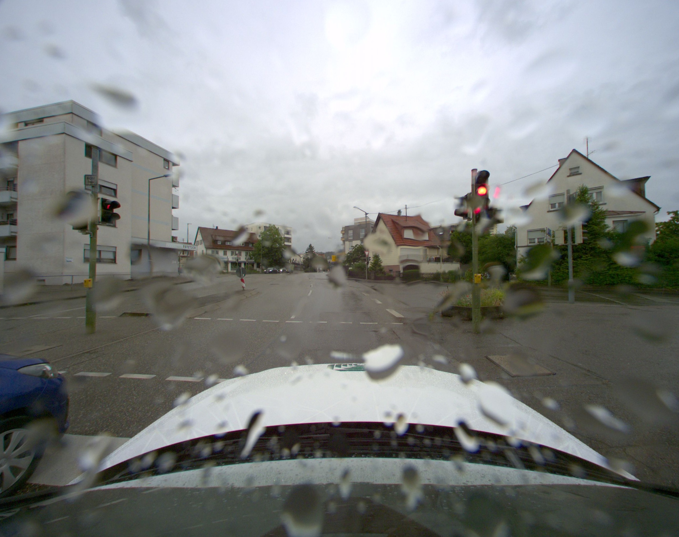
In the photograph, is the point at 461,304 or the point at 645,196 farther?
the point at 645,196

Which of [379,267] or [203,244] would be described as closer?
[379,267]

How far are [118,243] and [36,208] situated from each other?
5.61 meters

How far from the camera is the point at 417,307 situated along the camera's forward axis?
9765mm

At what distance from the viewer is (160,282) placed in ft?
71.7

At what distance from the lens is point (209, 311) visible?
342 inches

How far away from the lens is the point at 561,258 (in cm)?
1968

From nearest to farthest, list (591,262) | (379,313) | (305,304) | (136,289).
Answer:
(379,313) → (305,304) → (136,289) → (591,262)

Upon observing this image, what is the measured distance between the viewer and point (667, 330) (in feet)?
16.4

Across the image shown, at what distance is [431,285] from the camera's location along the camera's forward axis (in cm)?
2086

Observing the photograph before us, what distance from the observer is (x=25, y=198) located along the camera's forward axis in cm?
2089

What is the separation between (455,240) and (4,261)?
4408 cm

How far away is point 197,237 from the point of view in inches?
2887

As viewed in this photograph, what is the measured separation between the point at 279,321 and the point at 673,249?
24320mm

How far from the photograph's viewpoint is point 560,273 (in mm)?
19036

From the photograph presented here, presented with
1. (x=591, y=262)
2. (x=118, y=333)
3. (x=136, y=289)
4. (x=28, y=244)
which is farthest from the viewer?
(x=28, y=244)

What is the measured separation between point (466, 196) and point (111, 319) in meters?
9.96

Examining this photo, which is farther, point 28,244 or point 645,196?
point 28,244

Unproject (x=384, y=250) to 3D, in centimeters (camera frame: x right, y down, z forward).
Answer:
(563, -225, 3543)

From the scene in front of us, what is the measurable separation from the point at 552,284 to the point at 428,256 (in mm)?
16249

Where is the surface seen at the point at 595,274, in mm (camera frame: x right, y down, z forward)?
(17623, 486, 17841)

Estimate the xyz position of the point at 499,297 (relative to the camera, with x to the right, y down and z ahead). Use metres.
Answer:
(4.68, 0.92, 7.67)

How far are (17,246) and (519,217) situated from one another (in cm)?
4424
